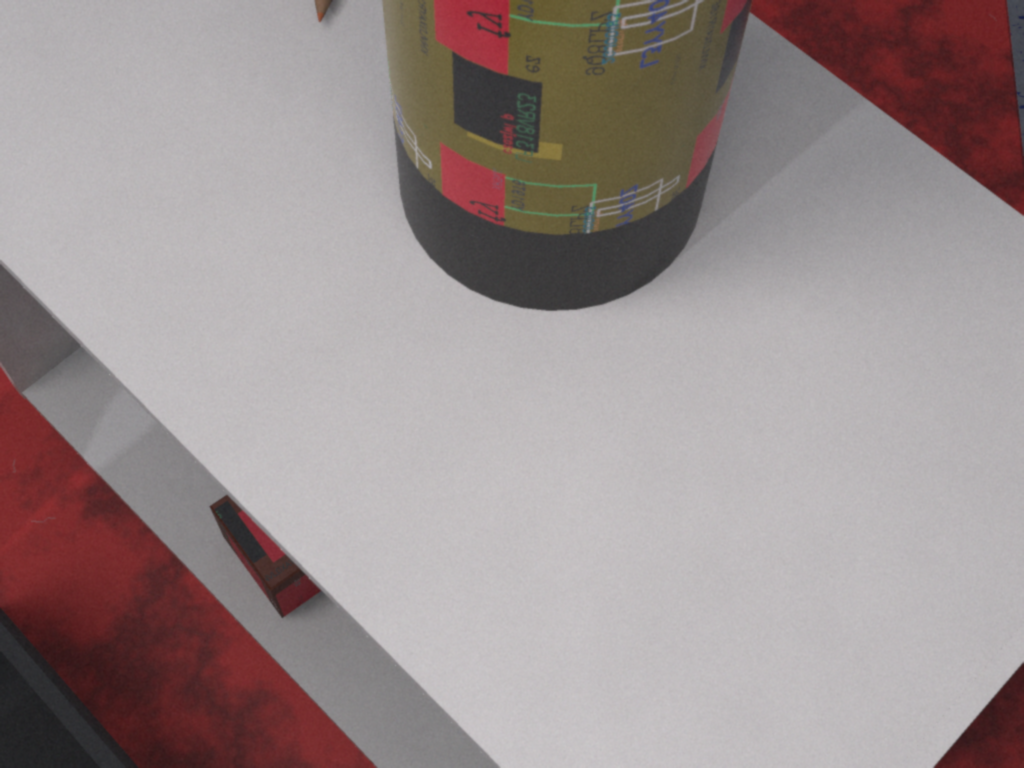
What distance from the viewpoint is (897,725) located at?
355 millimetres

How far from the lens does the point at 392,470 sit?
382mm

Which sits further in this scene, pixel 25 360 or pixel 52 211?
pixel 25 360

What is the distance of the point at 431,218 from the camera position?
390 millimetres

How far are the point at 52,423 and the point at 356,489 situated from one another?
0.988 feet

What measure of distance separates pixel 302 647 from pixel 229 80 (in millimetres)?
252

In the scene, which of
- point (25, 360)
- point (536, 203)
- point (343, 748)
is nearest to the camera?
point (536, 203)

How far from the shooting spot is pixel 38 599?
60.7 cm

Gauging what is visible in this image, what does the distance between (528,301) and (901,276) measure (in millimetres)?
106

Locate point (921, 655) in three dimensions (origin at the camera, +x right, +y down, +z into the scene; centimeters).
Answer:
(10.2, 6.7, 36.3)

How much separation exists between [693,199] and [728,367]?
0.05 m

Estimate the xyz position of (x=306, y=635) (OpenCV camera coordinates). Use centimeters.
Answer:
(-8.4, 10.2, 59.6)

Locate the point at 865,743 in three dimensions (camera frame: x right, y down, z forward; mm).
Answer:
(85, 87, 353)

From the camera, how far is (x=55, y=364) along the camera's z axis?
64.6 cm

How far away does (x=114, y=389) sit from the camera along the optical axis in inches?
25.31

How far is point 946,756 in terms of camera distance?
1.919 ft

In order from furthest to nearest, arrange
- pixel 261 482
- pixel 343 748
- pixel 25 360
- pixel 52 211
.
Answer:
pixel 25 360 → pixel 343 748 → pixel 52 211 → pixel 261 482

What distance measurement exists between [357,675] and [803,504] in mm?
265

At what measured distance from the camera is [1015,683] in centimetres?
59.9

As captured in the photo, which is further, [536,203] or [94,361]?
[94,361]

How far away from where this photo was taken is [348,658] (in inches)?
23.31

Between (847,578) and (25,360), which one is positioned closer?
(847,578)

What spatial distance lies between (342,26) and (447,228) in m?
0.10
